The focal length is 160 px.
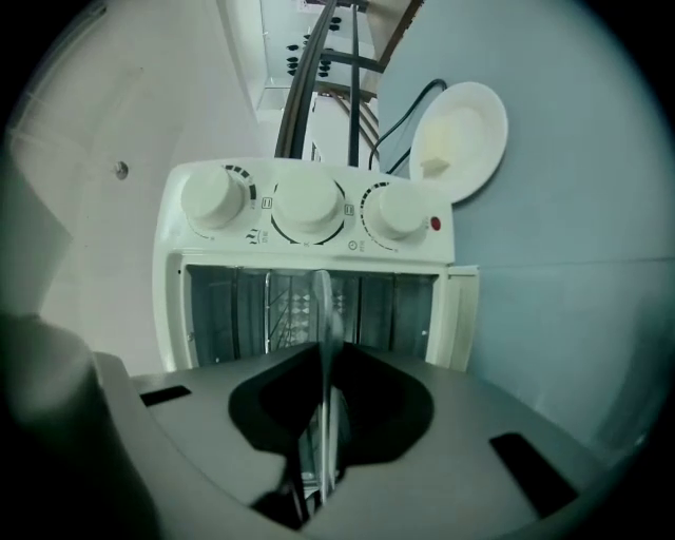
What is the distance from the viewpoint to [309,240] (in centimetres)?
10.0

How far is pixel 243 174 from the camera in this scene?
0.296ft

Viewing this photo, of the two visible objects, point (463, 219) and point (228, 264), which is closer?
point (228, 264)

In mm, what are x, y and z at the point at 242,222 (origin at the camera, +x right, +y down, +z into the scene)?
(-62, -30, 91)

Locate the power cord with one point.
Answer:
(406,111)

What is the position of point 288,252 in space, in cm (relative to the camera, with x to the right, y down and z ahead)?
(-3.2, -1.0, 9.9)

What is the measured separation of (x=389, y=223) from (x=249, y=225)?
0.293ft

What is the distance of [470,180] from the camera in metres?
0.113

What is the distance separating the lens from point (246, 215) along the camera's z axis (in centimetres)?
9.1

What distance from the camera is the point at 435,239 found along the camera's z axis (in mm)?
120

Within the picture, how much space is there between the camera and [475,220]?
12.0 cm

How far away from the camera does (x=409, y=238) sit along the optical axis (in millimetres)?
115

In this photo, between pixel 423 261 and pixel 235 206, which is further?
pixel 423 261

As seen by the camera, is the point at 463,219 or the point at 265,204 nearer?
the point at 265,204

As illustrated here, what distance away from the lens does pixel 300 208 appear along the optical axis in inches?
3.45

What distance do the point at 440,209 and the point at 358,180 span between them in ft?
0.259

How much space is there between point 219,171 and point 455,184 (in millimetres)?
204

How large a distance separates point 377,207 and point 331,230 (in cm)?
3.3
